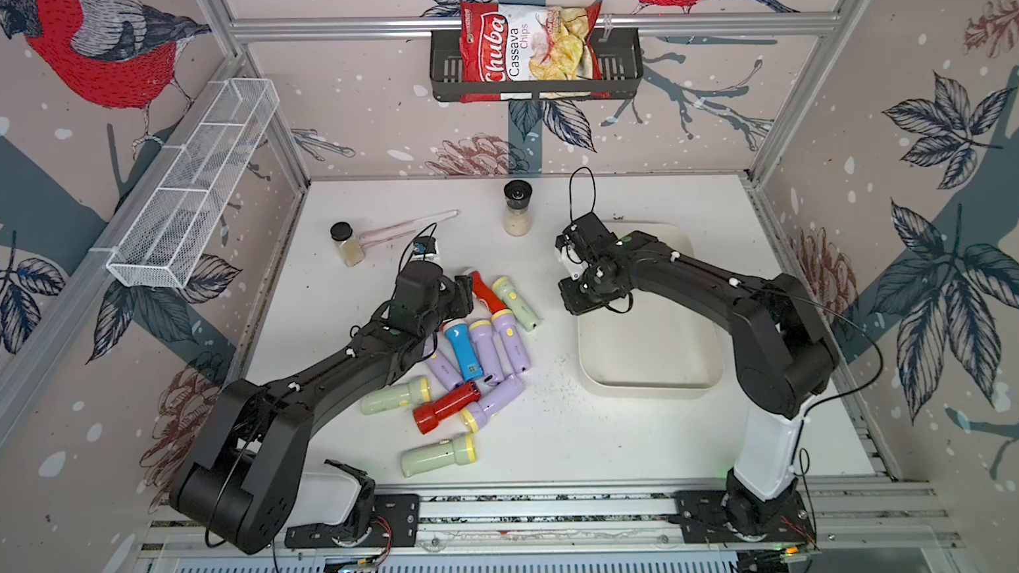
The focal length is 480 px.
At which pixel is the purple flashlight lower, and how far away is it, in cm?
(493, 400), 83.9 cm
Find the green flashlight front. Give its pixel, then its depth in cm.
(462, 448), 78.1 cm
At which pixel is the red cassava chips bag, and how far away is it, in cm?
(499, 41), 88.4 cm
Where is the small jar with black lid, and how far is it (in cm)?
(351, 249), 101.9 cm
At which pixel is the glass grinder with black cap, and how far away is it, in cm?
(518, 220), 108.4 cm
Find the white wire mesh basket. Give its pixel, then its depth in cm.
(204, 160), 83.6 cm
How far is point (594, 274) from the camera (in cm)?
72.3
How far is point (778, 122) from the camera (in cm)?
115.1
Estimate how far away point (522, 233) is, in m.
1.115
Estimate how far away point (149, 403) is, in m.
0.775
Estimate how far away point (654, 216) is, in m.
1.159
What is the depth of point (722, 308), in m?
0.541
